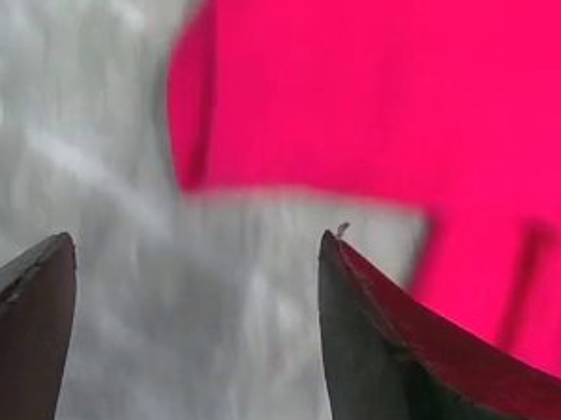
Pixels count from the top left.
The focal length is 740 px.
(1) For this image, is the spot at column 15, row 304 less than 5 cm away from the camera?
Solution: No.
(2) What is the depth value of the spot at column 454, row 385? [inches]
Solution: Its depth is about 3.0 in.
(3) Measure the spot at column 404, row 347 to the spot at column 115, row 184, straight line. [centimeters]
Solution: ~10.2 cm
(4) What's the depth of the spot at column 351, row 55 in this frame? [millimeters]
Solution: The depth is 172 mm.
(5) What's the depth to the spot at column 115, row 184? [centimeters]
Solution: Its depth is about 17.4 cm.
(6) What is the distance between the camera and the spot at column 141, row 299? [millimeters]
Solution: Close to 187 mm.
